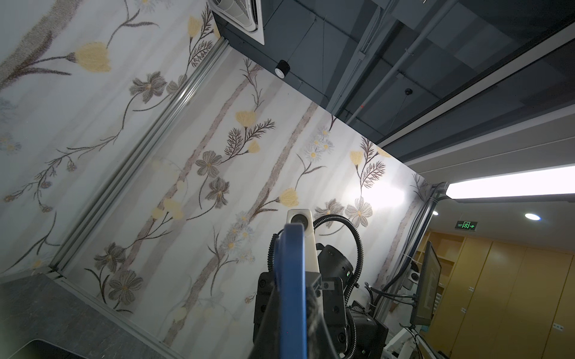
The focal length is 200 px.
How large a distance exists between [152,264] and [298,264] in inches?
33.34

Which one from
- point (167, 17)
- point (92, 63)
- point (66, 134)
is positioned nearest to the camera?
point (92, 63)

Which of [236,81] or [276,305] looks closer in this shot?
[276,305]

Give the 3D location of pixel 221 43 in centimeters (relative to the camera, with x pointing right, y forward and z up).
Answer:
(-29.5, 81.0, 50.4)

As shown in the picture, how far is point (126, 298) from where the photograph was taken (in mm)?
680

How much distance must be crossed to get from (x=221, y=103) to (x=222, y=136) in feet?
0.413

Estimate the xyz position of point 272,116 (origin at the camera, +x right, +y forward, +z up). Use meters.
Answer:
(-0.087, 0.801, 0.226)

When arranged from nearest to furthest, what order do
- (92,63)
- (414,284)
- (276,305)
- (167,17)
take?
(276,305) < (92,63) < (167,17) < (414,284)

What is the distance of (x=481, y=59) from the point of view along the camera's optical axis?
1623 millimetres

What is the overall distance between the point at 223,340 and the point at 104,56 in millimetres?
860

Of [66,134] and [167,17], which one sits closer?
[66,134]

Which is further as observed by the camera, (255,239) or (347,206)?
(347,206)

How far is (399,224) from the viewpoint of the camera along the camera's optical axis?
0.801m

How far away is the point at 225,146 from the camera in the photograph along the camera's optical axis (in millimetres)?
773

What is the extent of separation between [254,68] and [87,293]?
0.950 m

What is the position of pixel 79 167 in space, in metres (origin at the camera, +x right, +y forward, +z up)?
(-0.628, 0.585, 0.027)

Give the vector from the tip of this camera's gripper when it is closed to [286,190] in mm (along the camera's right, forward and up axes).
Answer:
(-30, 683, 1)

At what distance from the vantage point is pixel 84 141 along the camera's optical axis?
1.833ft

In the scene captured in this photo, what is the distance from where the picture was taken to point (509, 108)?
1969mm

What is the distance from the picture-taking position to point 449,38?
64.32 inches

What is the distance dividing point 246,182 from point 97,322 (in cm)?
55.4

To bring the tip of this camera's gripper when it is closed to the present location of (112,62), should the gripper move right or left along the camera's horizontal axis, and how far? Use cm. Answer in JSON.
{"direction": "left", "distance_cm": 46.8}

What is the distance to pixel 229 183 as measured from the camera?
75.9cm

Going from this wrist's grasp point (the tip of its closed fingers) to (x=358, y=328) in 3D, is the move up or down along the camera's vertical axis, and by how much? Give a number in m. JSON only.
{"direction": "down", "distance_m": 0.220}

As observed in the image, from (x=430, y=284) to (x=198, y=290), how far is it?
0.775m

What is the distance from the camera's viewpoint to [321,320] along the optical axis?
68 millimetres

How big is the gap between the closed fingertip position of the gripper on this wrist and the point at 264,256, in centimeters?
69.5
